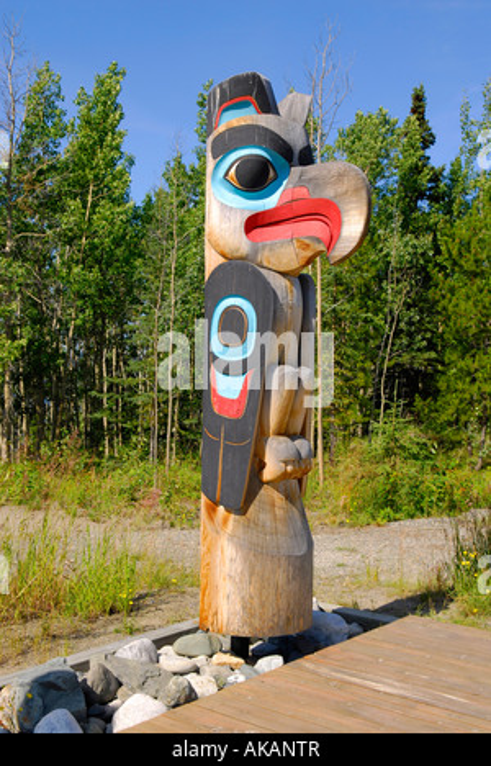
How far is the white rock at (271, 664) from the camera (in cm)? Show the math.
Edge pixels: (254, 668), (283, 659)
True size ≈ 17.1 cm
Size in the image = sqrt((283 - 254)^2 + (668 - 659)^2) = 30 px
Focal length ≈ 660 px
Distance from the camera = focal length * true size / size in the image = 660 * 17.1 / 30 = 376.2 cm
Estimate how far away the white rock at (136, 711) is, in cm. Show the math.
Edge pixels: (111, 730), (166, 707)
True size ≈ 26.8 cm
Size in the image = sqrt((166 - 111)^2 + (730 - 707)^2) = 60 px
Distance from the camera = focal length * true size / size in the image = 660 * 26.8 / 60 = 294.8 cm
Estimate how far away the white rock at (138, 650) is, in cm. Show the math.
Edge pixels: (114, 653), (157, 655)
True size ≈ 24.6 cm
Size in the image = sqrt((157 - 114)^2 + (655 - 653)^2) = 43 px
Distance from the camera = focal length * true size / size in the image = 660 * 24.6 / 43 = 377.6 cm
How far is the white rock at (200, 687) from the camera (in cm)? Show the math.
Edge pixels: (192, 673), (206, 696)
True size ≈ 14.0 cm
Size in the image = sqrt((206 - 192)^2 + (696 - 673)^2) = 27 px
Distance from the camera = focal length * true size / size in the image = 660 * 14.0 / 27 = 342.2 cm
